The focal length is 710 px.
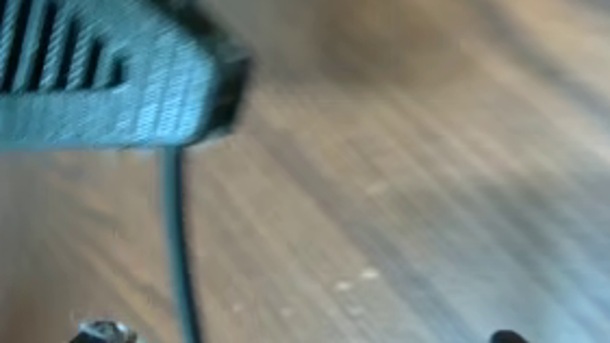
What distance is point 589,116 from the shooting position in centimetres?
13.0

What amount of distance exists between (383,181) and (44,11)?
8.9cm

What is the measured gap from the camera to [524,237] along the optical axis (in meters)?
0.15

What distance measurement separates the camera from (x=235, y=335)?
231 millimetres

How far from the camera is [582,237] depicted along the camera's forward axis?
0.445 feet

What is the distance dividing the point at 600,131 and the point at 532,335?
0.151 ft

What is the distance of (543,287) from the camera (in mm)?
144

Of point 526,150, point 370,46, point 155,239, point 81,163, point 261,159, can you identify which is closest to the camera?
point 526,150

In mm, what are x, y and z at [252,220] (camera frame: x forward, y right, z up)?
(214, -15, -14)

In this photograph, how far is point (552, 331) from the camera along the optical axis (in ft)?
0.47

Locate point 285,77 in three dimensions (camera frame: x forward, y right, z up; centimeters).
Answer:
(19.2, -0.5, 2.6)

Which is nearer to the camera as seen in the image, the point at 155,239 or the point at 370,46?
the point at 370,46

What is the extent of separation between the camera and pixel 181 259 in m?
0.25

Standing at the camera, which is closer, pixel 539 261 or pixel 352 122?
pixel 539 261

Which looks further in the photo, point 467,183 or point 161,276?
point 161,276

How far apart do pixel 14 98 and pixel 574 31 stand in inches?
3.95

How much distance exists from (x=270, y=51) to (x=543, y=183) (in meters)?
0.09

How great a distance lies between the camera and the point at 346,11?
0.17 meters

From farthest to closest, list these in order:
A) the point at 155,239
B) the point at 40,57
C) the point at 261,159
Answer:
the point at 155,239, the point at 261,159, the point at 40,57

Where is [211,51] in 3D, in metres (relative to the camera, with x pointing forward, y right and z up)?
(0.109, -0.015, 0.019)

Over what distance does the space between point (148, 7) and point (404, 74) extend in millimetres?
70

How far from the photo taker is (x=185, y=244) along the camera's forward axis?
0.806 feet

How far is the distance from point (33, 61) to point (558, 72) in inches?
3.75
